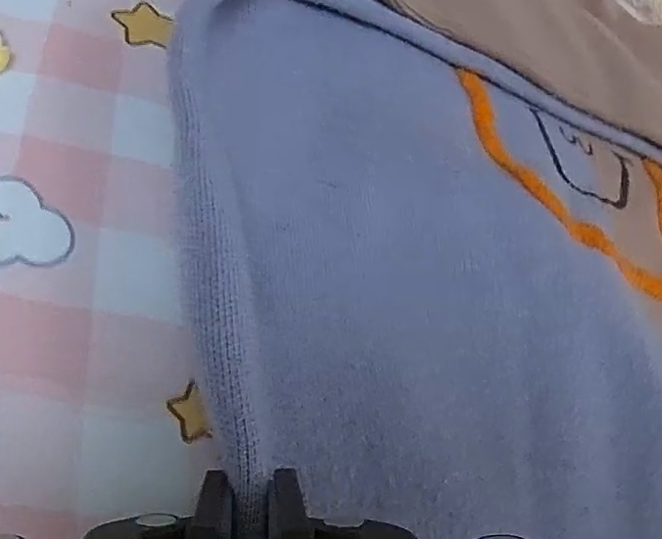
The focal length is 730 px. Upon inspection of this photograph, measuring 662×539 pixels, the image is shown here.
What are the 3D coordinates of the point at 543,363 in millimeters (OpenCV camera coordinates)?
(67, 28, 220)

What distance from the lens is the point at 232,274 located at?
18.4 centimetres

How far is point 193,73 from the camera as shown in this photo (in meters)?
0.218

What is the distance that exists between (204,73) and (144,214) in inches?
2.10

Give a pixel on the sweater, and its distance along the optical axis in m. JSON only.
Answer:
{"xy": [452, 322], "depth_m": 0.213}

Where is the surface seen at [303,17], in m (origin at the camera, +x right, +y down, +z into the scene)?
(-0.009, -0.096, 0.268)

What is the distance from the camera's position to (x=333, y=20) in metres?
0.280

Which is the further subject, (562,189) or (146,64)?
(562,189)

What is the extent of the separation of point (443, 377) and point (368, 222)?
0.052 metres

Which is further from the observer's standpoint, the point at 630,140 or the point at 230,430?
the point at 630,140

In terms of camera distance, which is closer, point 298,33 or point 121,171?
point 121,171

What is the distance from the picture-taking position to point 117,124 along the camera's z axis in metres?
0.212

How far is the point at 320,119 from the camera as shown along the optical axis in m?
0.240

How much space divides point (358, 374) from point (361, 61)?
0.132m

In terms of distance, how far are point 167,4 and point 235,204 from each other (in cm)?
10.3

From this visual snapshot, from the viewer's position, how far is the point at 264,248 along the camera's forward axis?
0.651 ft

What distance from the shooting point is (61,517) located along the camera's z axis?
5.69 inches

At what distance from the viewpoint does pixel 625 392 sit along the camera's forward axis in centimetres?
22.7
